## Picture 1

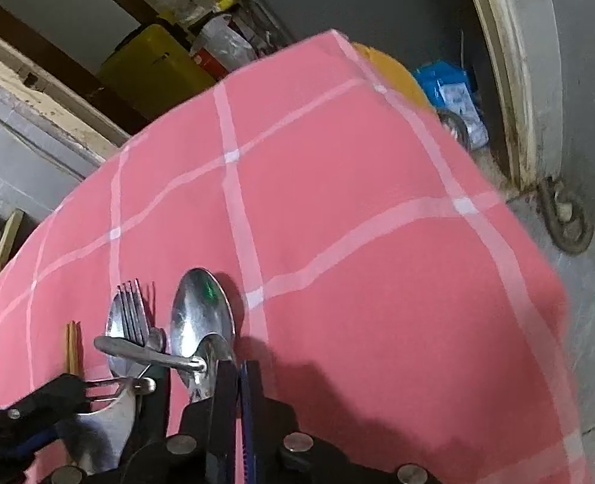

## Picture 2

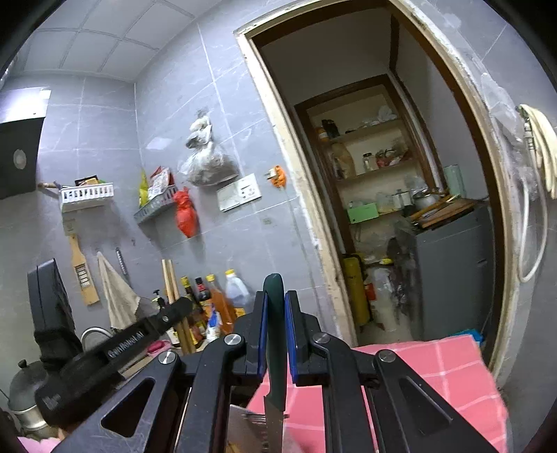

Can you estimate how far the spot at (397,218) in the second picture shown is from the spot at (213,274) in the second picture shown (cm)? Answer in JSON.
{"result_cm": 157.8}
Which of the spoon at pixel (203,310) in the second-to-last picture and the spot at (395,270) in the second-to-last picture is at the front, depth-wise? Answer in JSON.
{"result": "spot at (395,270) in the second-to-last picture"}
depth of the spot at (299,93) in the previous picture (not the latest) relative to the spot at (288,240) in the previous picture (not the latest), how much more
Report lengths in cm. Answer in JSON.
{"result_cm": 5.7}
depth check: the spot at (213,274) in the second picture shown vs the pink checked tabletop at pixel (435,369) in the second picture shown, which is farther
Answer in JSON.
{"result": "spot at (213,274) in the second picture shown"}
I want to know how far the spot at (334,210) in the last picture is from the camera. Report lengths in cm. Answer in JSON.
{"result_cm": 175.9}
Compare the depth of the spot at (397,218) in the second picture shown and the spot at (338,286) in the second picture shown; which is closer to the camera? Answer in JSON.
{"result": "spot at (338,286) in the second picture shown"}
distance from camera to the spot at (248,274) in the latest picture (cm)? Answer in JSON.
{"result_cm": 78.8}
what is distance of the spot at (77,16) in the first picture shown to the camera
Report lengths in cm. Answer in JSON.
{"result_cm": 118.5}
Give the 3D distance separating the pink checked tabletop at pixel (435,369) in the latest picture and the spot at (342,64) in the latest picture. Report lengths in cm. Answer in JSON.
{"result_cm": 220.2}
